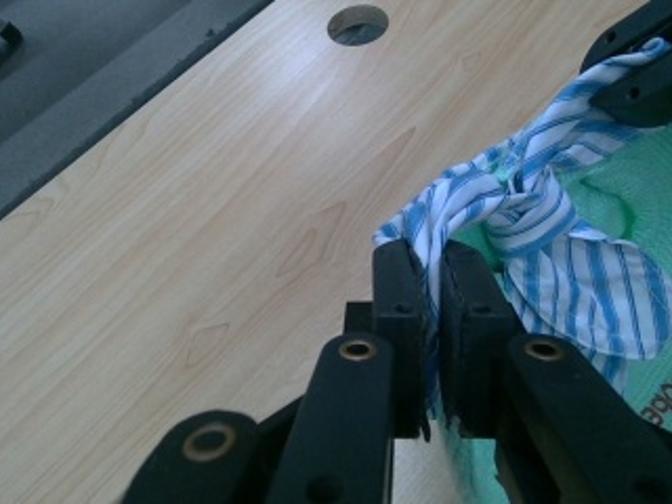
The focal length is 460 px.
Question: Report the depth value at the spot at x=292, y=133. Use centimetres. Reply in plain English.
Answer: Close to 31.8 centimeters.

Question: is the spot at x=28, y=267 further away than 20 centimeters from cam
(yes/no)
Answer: Yes.

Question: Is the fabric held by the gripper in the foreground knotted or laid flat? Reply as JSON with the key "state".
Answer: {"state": "knotted"}

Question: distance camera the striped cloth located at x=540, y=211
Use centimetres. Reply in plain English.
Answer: It's roughly 10.1 centimeters from the lens.

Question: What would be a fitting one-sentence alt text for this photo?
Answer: Black robot grippers hold a blue-and-white striped cloth tied around green material above a light wood-grain table.

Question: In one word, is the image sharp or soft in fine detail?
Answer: Soft

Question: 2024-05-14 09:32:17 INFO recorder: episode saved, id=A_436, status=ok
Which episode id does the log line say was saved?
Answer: Episode id A_436

